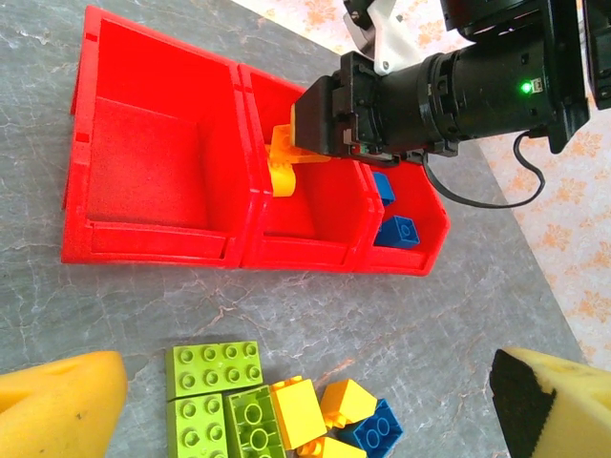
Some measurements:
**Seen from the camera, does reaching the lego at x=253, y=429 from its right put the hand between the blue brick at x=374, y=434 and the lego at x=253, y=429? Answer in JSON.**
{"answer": "yes"}

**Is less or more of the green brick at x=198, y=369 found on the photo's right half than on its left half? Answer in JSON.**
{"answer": "less"}

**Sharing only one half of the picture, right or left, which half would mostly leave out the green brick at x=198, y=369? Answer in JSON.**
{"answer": "right"}

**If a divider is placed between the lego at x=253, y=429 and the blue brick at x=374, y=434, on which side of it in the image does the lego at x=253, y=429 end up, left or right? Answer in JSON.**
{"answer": "left"}

